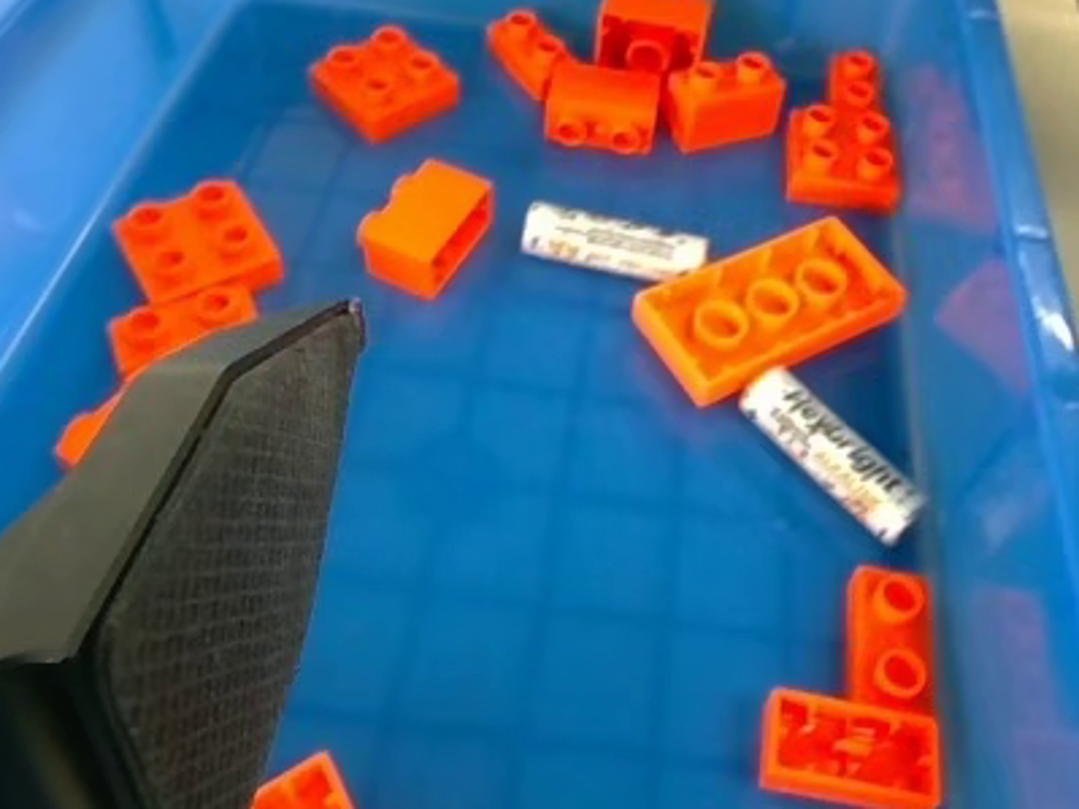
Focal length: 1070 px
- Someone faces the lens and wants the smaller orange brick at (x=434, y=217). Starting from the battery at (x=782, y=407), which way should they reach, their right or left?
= right
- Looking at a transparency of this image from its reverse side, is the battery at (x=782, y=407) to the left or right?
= left
